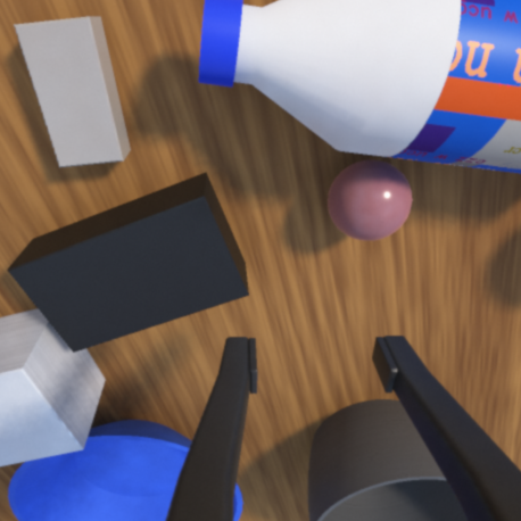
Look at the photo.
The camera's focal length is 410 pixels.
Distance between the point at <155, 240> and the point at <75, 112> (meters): 0.066
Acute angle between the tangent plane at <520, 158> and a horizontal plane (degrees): 45
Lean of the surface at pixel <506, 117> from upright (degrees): 77
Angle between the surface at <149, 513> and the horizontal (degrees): 44
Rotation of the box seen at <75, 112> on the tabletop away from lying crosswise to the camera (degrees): 87
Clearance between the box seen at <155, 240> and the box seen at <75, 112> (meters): 0.024
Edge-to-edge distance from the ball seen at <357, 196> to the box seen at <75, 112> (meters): 0.101
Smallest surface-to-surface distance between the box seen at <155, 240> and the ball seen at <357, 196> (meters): 0.052
